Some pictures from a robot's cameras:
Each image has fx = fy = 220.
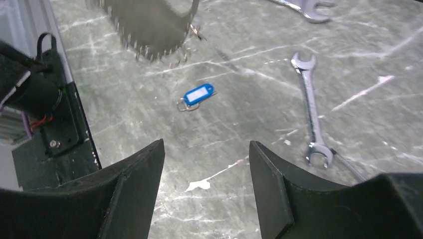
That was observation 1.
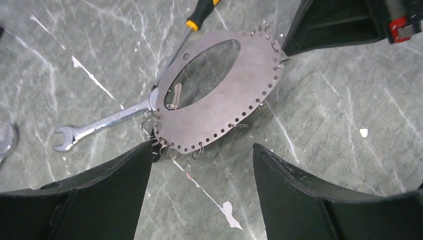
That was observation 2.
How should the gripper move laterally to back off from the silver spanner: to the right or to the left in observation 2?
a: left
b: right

b

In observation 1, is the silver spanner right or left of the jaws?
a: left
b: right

b

